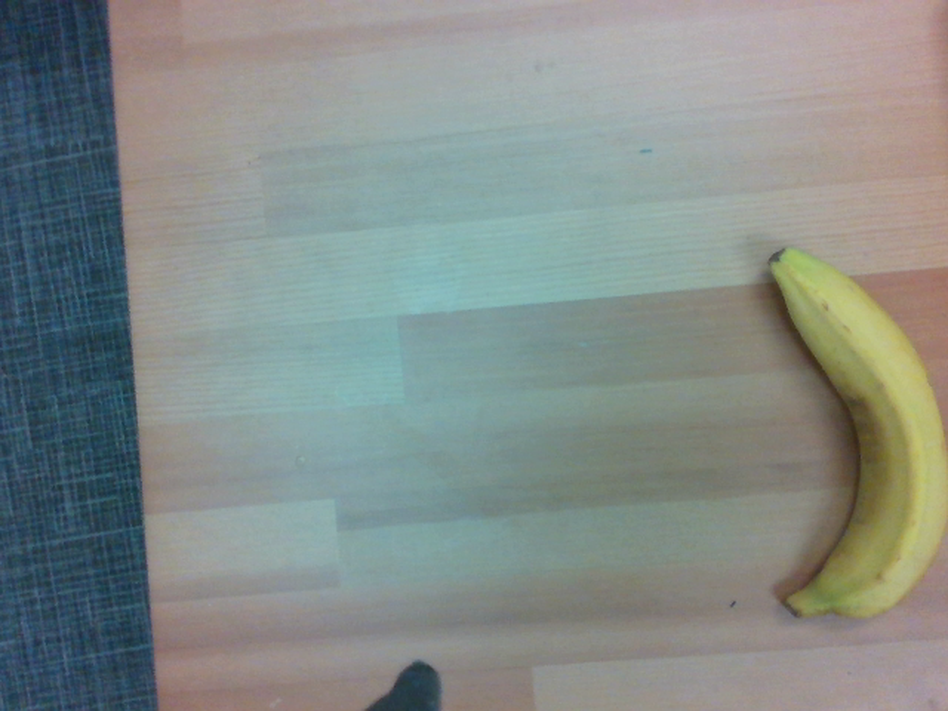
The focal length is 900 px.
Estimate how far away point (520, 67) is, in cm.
43.3
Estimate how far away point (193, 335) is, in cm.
43.5
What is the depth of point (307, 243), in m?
0.43
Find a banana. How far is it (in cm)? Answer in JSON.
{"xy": [873, 439], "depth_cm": 40.1}
